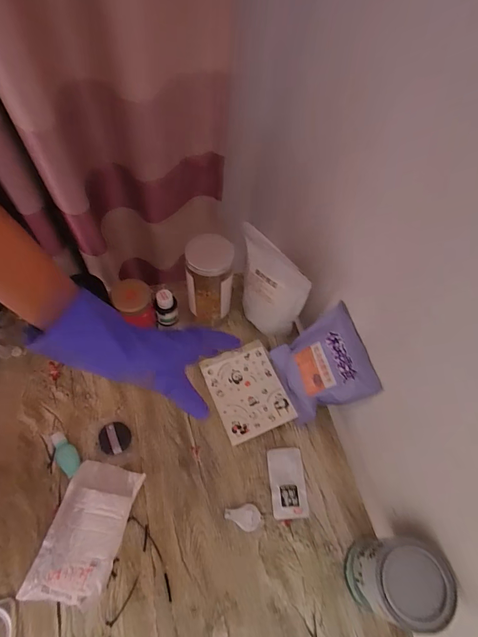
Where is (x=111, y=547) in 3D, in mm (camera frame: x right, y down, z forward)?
(-182, 328, 497)

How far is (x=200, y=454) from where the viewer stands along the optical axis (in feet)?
2.000

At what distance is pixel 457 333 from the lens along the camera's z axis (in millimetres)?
893

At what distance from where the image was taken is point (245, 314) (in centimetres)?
73.2

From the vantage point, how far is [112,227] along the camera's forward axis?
81.5 cm

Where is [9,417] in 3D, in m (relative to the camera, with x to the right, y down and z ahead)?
(-0.405, 0.176, 0.622)

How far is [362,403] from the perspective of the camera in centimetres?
103.4

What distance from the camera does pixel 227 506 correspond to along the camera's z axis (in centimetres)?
56.5

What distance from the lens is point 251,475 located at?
595 millimetres

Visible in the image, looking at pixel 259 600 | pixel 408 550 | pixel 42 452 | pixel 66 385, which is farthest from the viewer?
pixel 66 385

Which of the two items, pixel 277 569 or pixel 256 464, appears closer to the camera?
pixel 277 569

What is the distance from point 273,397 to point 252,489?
6.45 inches

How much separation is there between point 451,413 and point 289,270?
69.7 centimetres

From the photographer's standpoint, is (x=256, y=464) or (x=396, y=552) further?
(x=256, y=464)

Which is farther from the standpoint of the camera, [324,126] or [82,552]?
[324,126]

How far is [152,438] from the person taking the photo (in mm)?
615

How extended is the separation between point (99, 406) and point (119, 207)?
408 millimetres

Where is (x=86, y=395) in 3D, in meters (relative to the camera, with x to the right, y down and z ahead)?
(-0.276, 0.142, 0.645)

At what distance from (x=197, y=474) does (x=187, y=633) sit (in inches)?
8.24

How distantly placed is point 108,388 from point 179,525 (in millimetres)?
267

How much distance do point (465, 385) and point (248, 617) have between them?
765mm

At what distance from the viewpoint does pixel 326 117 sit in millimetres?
645

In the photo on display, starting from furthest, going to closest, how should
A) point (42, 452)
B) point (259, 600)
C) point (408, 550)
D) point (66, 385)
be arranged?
point (66, 385) > point (42, 452) > point (259, 600) > point (408, 550)
